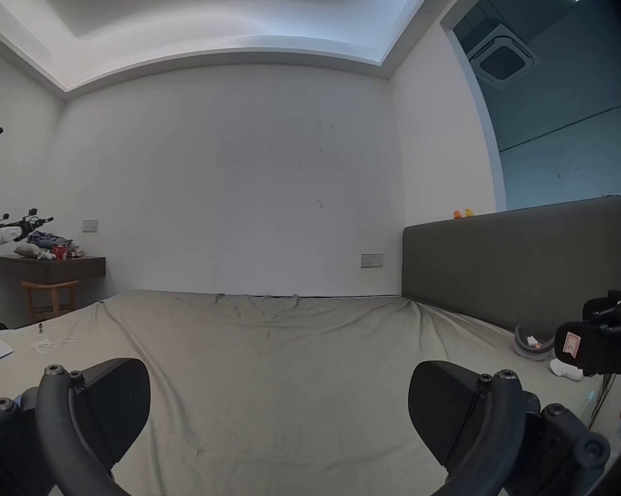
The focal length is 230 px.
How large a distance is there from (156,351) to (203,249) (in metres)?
0.949

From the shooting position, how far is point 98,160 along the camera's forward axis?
48.96 inches

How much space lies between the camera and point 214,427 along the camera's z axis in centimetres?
31.6

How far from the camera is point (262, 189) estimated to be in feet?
4.900

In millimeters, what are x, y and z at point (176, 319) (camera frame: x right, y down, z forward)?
(-583, 320, 875)

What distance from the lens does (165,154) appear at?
136.6 cm

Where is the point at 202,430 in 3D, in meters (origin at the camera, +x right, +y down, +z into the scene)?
(-0.183, 0.334, 0.300)

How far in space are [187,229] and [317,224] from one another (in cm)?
87.6

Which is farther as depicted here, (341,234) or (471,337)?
(341,234)

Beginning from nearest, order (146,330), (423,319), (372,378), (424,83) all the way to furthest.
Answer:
(372,378), (146,330), (423,319), (424,83)

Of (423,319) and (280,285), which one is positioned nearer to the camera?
(423,319)

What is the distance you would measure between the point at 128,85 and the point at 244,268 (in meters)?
1.997

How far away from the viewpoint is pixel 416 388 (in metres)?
0.075

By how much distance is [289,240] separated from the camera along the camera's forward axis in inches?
59.98

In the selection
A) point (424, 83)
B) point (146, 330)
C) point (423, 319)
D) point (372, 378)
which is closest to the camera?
point (372, 378)

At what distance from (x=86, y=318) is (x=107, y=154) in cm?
140.1

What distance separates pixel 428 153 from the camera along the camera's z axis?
134.8 centimetres

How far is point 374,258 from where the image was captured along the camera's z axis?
5.330ft

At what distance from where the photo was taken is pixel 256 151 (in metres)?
1.488

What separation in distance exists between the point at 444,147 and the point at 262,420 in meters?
1.550

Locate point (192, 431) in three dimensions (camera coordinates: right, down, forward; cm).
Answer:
(-19.9, 33.3, 29.0)

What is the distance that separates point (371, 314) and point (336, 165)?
3.392 ft

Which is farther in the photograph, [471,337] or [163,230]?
[163,230]
